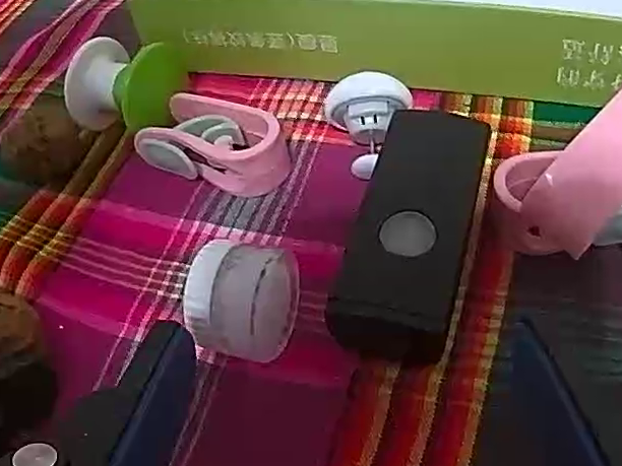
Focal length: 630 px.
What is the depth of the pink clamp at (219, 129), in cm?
19.4
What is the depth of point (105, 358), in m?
0.153
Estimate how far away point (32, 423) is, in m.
0.133
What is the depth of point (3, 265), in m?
0.178
